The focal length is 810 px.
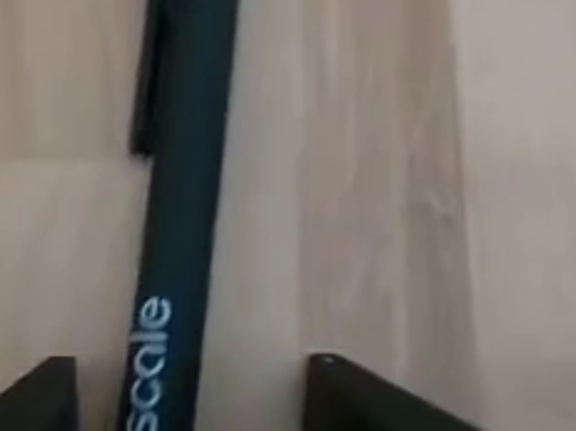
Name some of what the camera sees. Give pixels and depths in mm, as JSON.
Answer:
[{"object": "black pen", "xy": [170, 272], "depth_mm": 85}]

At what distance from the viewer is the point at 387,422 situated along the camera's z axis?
0.271ft

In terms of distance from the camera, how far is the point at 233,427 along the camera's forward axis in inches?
3.42

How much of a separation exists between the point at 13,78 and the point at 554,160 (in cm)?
6.5

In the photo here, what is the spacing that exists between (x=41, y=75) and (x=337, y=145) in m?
0.035

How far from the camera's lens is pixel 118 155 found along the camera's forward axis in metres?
0.090

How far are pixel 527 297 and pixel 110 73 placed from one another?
55 millimetres

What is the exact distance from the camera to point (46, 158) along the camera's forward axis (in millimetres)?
88

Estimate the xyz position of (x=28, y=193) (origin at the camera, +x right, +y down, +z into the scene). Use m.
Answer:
(-0.029, -0.003, 0.087)

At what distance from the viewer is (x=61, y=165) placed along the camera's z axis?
88 mm

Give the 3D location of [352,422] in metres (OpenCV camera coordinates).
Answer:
(0.006, 0.022, 0.086)

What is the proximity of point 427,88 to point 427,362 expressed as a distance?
0.103 feet

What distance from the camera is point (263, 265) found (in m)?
0.091

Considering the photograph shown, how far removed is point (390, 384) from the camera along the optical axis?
3.71 inches

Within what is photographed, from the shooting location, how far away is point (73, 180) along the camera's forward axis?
0.290 feet
